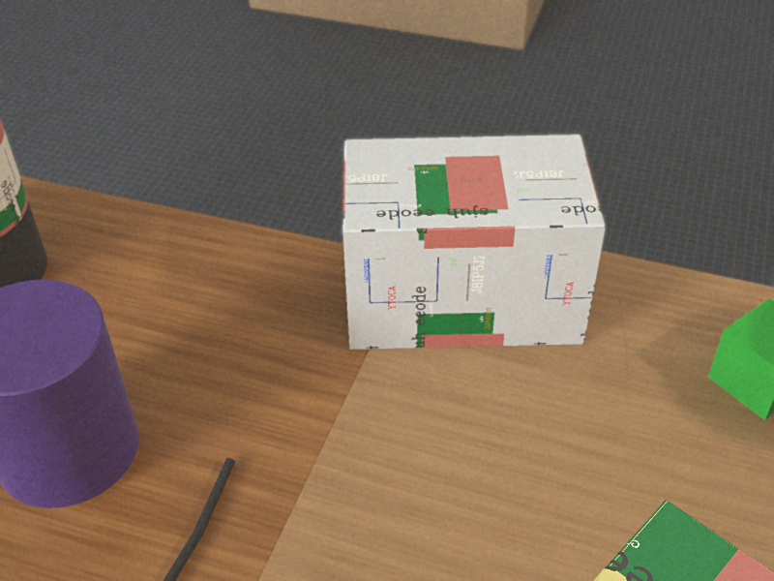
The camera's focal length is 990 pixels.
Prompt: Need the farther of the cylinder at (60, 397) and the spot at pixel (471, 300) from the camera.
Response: spot at pixel (471, 300)

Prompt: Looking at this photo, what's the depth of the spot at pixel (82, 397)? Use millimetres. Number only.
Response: 378

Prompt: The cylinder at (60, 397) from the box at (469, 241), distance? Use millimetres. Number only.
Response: 178

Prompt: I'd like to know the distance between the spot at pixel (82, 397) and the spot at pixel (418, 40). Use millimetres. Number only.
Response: 1988

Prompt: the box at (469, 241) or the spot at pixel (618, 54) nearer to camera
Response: box at (469, 241)

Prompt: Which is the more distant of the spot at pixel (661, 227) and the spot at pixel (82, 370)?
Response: spot at pixel (661, 227)

